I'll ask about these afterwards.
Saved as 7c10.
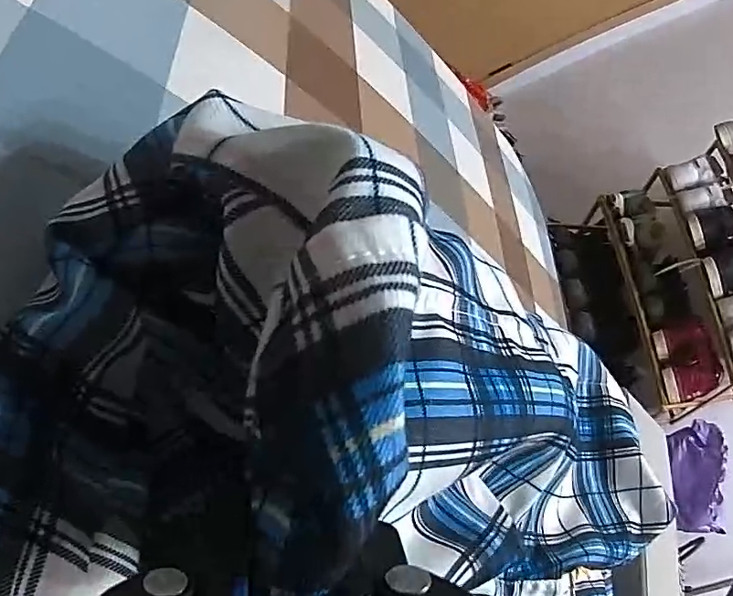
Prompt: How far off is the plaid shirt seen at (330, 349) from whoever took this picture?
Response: 3.1 in

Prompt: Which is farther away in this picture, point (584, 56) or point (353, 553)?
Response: point (584, 56)

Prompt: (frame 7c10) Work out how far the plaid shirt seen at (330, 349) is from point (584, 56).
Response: 85.1 in

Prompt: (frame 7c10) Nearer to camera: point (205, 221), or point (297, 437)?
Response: point (297, 437)

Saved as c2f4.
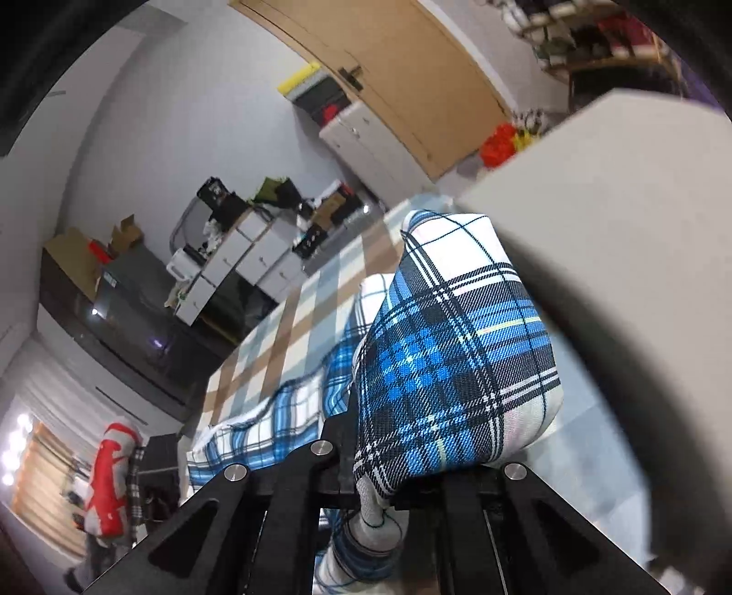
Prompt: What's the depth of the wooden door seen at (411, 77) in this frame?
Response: 47.3 in

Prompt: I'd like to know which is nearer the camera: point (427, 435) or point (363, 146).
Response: point (427, 435)

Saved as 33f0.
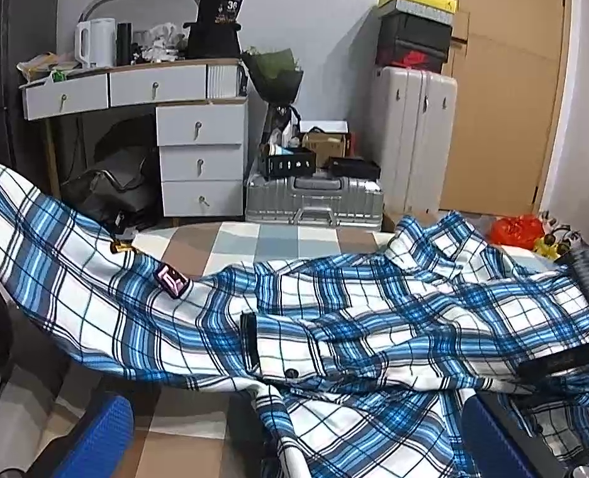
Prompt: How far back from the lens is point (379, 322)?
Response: 14.8 in

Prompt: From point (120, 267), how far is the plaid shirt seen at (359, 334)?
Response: 8.8 in

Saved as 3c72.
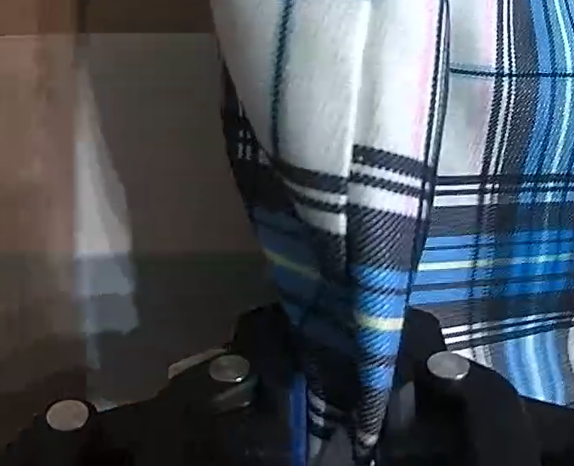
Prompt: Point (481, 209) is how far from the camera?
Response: 5.1 in

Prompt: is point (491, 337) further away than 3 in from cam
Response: yes

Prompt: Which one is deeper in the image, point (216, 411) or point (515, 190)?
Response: point (515, 190)

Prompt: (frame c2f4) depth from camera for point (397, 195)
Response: 50.9 in

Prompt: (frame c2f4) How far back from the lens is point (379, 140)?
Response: 44.4 in

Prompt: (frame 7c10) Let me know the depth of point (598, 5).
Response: 66.4 in

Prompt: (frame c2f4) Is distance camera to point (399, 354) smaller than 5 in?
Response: yes

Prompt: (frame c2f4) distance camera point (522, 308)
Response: 3.2 in

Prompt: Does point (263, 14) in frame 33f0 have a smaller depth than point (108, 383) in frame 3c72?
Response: no

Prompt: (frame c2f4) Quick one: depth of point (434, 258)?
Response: 3.6 in

